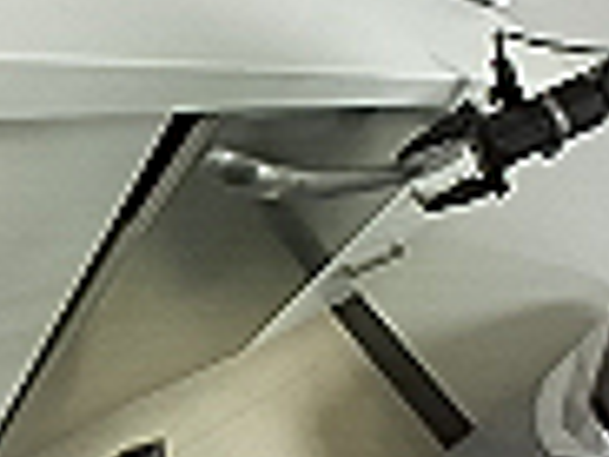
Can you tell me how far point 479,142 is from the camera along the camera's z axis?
2.322 feet

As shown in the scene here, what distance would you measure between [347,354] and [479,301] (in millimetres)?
401

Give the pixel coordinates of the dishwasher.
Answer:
(188, 301)

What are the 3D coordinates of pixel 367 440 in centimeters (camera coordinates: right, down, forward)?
(15.3, 52.6, 152.7)

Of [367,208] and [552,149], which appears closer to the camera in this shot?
[552,149]

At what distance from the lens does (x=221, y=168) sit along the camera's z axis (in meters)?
0.503

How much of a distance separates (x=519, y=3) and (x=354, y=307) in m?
0.867

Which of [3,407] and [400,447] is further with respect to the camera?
[400,447]

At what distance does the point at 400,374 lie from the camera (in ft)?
5.513

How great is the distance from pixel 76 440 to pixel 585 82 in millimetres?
1002

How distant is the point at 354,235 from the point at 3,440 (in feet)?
2.146

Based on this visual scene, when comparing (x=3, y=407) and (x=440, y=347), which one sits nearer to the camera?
(x=3, y=407)

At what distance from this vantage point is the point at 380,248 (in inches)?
55.20

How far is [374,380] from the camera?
5.575ft

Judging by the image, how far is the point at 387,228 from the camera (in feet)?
4.152

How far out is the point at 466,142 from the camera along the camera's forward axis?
0.720 m

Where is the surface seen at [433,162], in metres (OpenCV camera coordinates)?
(0.152, -0.079, 0.731)

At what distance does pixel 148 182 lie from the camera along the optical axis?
0.498 m
